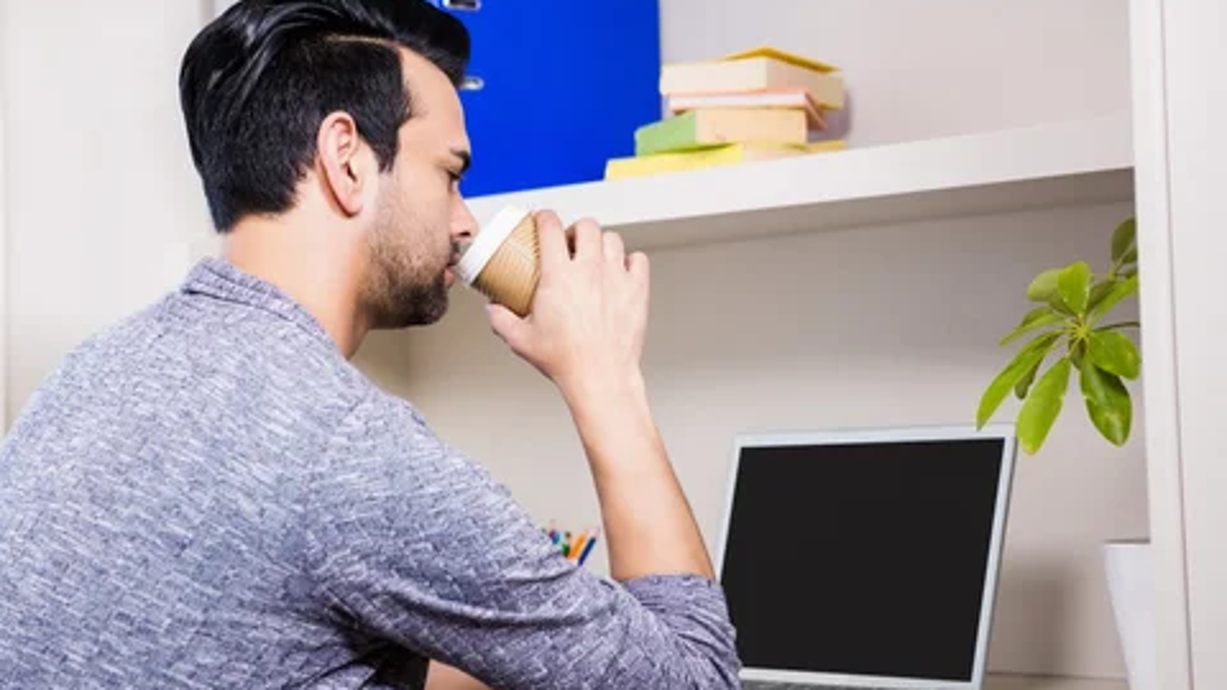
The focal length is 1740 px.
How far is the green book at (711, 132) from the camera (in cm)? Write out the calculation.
Opposite edges: (635, 134), (807, 122)
Real size ~ 17.2 cm
Size in pixels = sqrt((807 - 635)**2 + (134 - 122)**2) = 172 px
Distance = focal length * real size / size in pixels = 1740 * 17.2 / 172 = 174.0 cm
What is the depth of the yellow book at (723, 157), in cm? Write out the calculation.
Opposite edges: (604, 171), (844, 142)
Real size ~ 24.3 cm
Size in pixels = sqrt((844 - 604)**2 + (171 - 142)**2) = 242 px
Distance = focal length * real size / size in pixels = 1740 * 24.3 / 242 = 174.7 cm
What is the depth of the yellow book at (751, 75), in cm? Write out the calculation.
Opposite edges: (661, 68), (844, 83)
Real size ~ 18.5 cm
Size in pixels = sqrt((844 - 661)**2 + (83 - 68)**2) = 184 px
Distance = focal length * real size / size in pixels = 1740 * 18.5 / 184 = 174.9 cm
